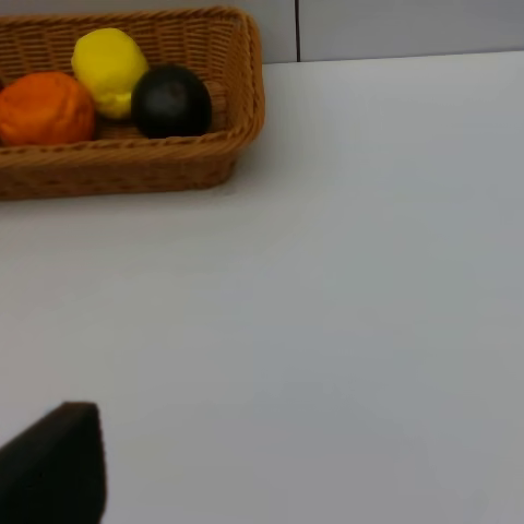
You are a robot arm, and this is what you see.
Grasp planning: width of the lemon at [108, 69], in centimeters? 5.5 cm
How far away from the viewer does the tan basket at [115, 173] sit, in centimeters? 49.7 cm
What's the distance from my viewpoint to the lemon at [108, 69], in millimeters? 529 mm
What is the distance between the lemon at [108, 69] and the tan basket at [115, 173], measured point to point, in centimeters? 9.4 cm
